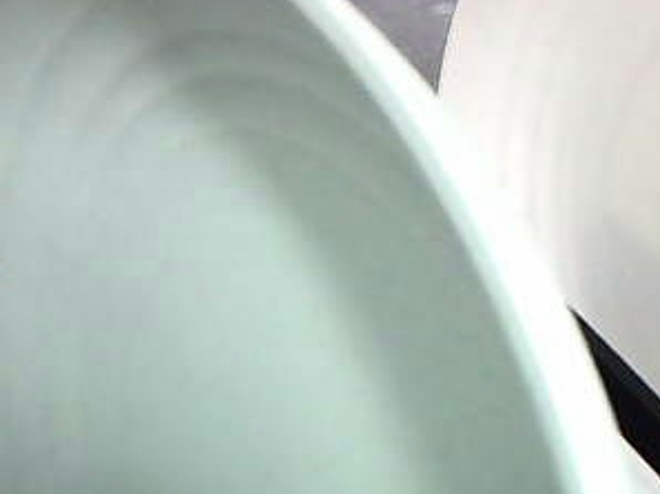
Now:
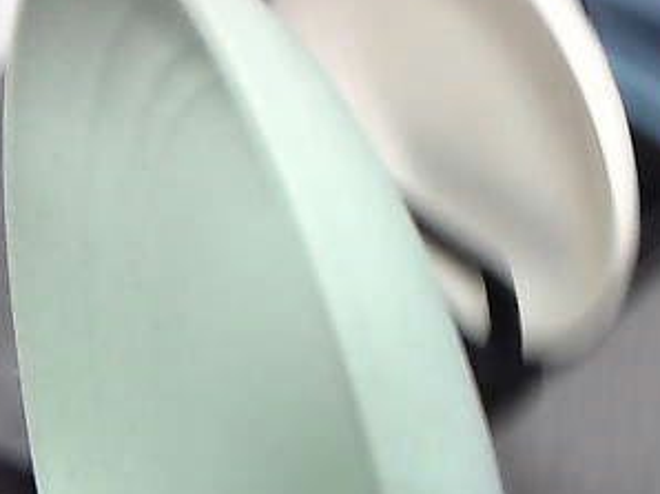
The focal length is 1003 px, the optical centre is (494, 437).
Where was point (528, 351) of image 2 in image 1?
out of view
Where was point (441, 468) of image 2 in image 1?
moved
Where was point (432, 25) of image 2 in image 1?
out of view
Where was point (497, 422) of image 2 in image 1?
out of view
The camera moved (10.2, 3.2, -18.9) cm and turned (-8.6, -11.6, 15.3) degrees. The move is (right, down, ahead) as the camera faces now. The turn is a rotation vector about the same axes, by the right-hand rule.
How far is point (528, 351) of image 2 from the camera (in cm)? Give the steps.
In image 1: out of view, so can't triangulate
Depth ≈ 42.5 cm
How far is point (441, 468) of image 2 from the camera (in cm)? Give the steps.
In image 1: it moved, so can't triangulate
Depth ≈ 9.2 cm
